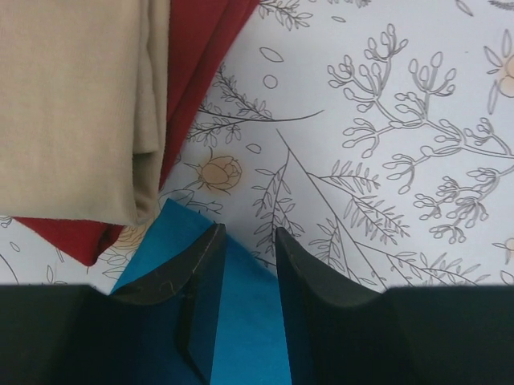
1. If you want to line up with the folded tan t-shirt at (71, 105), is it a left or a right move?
Left, no doubt.
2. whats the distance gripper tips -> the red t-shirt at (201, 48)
That's about 8.2 cm.
